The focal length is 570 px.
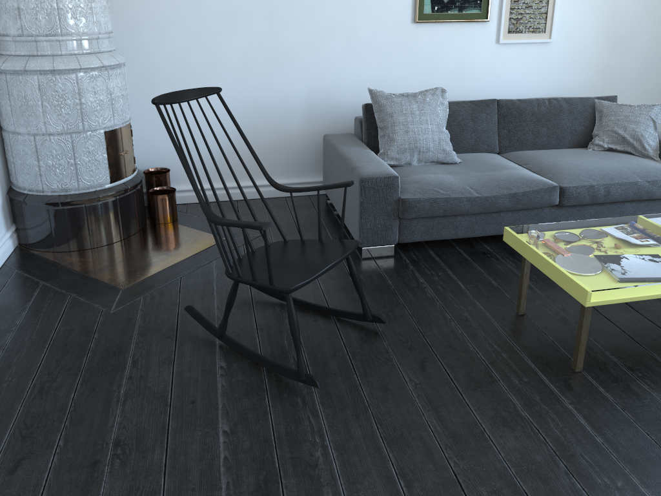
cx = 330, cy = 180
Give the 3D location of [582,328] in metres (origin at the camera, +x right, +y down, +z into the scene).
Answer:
(0.95, 0.56, 2.14)

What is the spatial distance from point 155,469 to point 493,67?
136 inches

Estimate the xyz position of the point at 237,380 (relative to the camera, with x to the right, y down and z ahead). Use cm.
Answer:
(-35, 76, 216)

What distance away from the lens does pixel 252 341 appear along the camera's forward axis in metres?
2.40

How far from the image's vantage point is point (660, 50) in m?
4.44

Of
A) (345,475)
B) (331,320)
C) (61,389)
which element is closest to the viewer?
(345,475)

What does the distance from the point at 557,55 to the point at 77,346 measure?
3.73 m

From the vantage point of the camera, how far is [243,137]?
8.34ft

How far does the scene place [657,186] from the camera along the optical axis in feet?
11.0

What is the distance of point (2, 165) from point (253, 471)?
2411 millimetres

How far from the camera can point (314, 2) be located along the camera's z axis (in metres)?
3.79

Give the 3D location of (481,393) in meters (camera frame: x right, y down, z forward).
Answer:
(0.55, 0.78, 2.08)

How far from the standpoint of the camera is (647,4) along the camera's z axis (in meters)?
4.30

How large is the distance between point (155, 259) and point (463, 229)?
5.65ft

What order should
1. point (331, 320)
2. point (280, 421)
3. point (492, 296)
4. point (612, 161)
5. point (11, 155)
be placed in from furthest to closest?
1. point (612, 161)
2. point (11, 155)
3. point (492, 296)
4. point (331, 320)
5. point (280, 421)

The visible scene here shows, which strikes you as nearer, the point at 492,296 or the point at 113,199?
the point at 492,296

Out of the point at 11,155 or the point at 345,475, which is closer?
the point at 345,475

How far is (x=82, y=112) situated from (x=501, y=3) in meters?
2.89

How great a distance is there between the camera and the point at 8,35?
9.75 feet

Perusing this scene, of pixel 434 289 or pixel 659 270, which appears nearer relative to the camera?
pixel 434 289

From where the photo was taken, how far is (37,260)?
3.14 metres

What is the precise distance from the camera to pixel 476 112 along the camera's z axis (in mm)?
3847

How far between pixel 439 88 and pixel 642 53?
1909 mm
